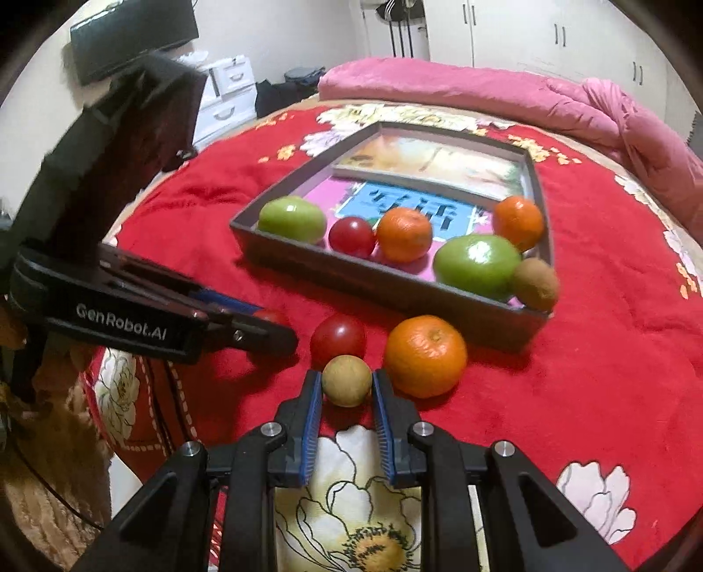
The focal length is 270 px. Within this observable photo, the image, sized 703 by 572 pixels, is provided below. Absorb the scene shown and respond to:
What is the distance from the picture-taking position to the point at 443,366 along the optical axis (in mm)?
116

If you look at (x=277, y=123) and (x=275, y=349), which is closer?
(x=275, y=349)

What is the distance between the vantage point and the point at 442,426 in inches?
4.62

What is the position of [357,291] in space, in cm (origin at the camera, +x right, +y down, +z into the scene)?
(0.6, -1.0, 16.8)

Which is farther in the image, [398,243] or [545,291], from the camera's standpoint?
[398,243]

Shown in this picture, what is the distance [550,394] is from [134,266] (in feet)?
0.780

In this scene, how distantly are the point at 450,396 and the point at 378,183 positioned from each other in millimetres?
218

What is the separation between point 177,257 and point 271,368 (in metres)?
0.163

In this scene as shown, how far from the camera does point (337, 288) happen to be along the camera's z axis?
176 mm

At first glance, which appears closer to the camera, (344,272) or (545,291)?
(545,291)

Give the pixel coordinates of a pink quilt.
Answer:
(505, 94)

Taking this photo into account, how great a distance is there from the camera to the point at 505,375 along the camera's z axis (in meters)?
0.125

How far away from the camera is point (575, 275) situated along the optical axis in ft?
0.502

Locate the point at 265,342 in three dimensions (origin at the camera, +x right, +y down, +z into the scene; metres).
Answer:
(-0.042, 0.018, 0.132)

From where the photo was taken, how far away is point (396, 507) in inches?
3.76

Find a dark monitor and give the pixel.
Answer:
(131,34)

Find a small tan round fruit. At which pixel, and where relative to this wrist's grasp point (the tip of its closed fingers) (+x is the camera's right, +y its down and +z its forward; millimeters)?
(346, 380), offset (-2, -6, -19)

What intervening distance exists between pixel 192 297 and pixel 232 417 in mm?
73

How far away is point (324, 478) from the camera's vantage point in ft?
0.359

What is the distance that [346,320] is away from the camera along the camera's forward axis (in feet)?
0.473
